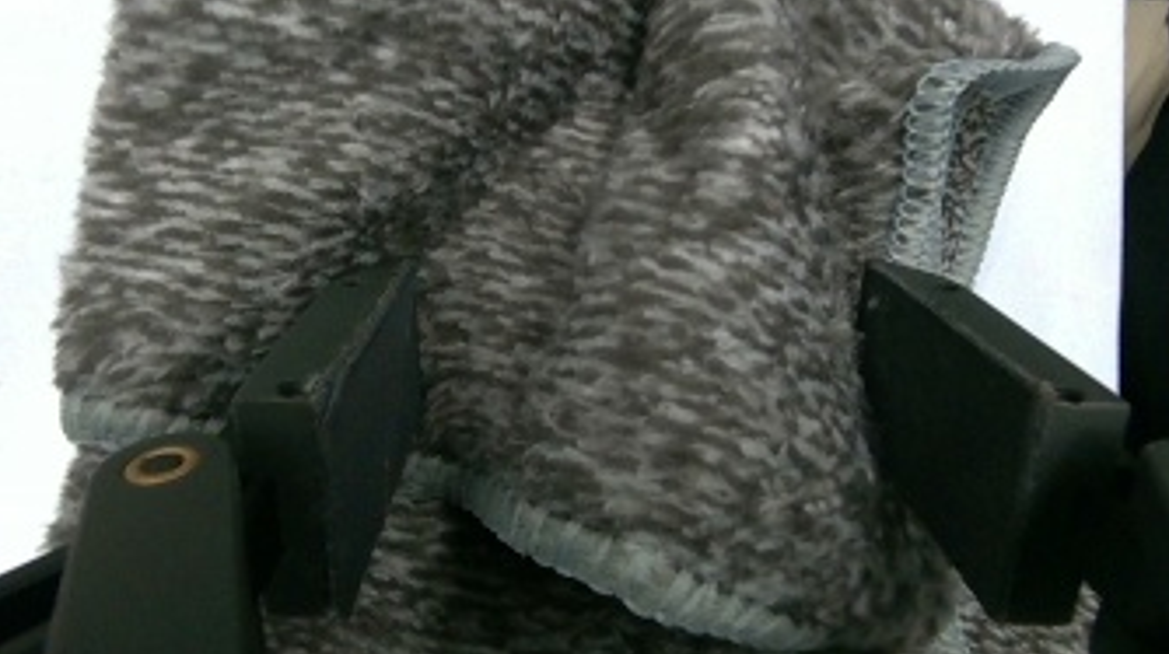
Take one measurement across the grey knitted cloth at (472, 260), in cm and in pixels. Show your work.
Physical size ≈ 12.3 cm
Edges: (68, 260), (974, 260)
Apparent size = 974 − 68 = 906 px
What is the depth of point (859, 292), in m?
0.097
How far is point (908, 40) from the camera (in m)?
0.103
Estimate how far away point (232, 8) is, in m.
0.090
